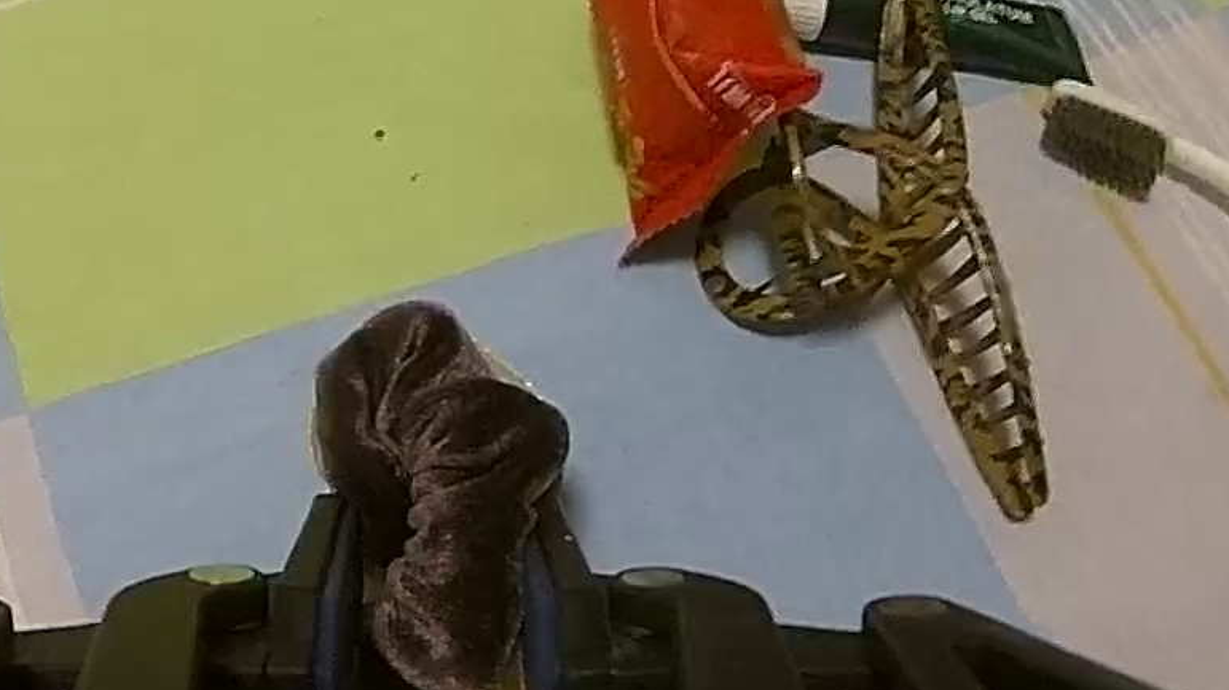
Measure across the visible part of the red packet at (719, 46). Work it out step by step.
Actual size ≈ 3.6 cm
Edge pixels: (601, 65), (790, 36)
Size in pixels = √((790 - 601)² + (65 - 36)²) = 191 px
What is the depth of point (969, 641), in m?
0.089
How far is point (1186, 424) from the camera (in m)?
0.205
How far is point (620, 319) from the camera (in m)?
0.214
